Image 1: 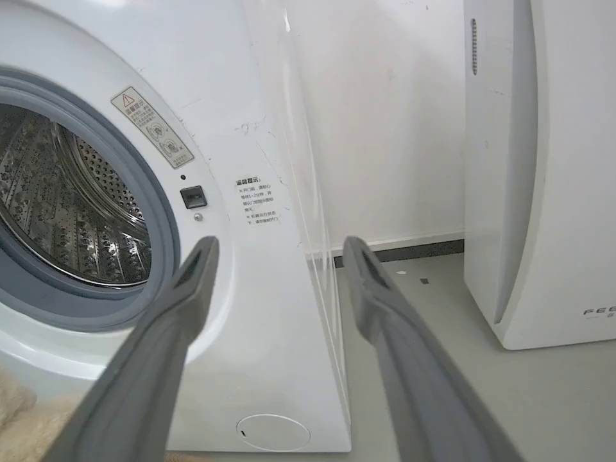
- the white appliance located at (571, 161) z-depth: 0.420 meters
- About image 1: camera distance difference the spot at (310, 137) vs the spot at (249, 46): 0.542 meters
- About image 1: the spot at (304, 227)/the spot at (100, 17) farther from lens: The spot at (304, 227)
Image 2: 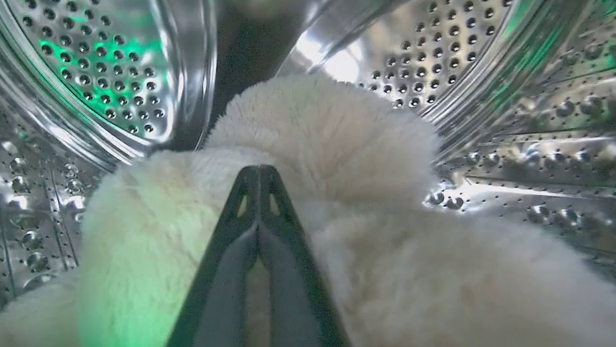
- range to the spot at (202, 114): 0.314 meters
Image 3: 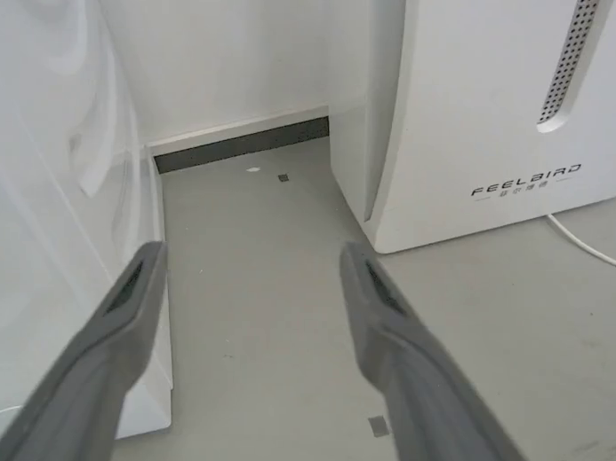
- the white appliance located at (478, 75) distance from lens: 0.444 meters
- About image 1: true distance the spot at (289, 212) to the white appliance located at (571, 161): 0.379 meters
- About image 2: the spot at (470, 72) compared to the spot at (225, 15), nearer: The spot at (225, 15)
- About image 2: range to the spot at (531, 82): 0.308 meters
